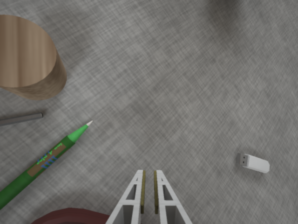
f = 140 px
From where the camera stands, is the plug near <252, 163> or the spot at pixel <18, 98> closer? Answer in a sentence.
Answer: I'd say the spot at pixel <18, 98>.
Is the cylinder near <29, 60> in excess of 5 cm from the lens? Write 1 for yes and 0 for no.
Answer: 1
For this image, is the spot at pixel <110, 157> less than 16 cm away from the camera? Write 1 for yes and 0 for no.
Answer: 1
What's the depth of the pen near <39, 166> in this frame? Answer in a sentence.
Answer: The camera is 9.2 cm from the pen near <39, 166>.
